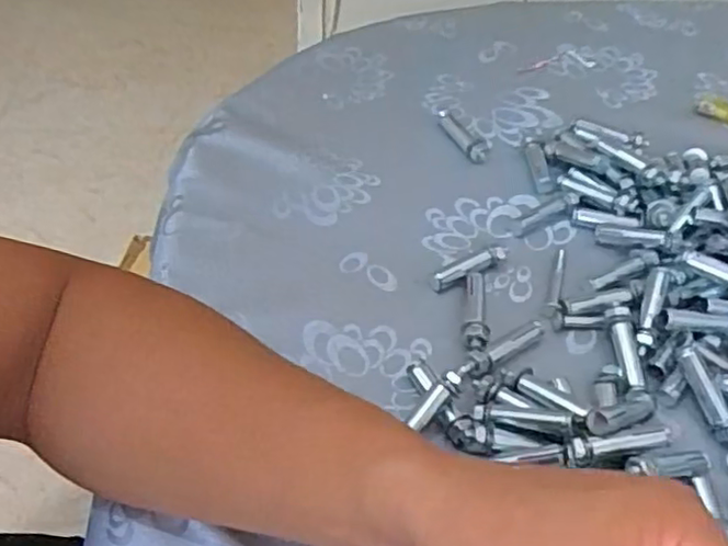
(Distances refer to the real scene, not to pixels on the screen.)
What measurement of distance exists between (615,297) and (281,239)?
0.686ft

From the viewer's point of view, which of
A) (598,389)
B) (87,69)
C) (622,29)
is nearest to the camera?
(598,389)

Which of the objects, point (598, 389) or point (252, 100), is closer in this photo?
point (598, 389)

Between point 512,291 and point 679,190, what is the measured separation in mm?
139

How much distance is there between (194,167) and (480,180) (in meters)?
0.204

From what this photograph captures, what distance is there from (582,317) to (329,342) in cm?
14.9

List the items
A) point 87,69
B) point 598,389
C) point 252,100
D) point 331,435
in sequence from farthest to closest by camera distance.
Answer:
point 87,69, point 252,100, point 598,389, point 331,435

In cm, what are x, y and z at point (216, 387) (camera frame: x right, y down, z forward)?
(-6.1, 4.8, 29.0)

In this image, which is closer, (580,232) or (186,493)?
(186,493)

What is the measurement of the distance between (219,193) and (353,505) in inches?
10.72

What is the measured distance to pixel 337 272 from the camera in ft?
1.450

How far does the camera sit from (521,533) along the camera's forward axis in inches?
8.81

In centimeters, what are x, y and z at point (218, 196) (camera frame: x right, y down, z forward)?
(-10.0, -5.2, 47.8)

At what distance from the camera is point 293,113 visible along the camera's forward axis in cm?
54.4

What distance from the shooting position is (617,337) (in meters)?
0.404

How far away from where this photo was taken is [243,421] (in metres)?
0.284

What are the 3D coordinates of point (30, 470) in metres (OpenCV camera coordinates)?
(-0.550, 0.327, 1.128)

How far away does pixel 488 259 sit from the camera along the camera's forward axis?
44.3cm

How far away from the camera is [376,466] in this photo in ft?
0.852

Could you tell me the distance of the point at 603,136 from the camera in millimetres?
523

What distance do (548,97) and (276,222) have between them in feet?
0.827

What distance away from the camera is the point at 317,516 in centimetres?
27.7

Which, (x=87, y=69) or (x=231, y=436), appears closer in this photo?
(x=231, y=436)
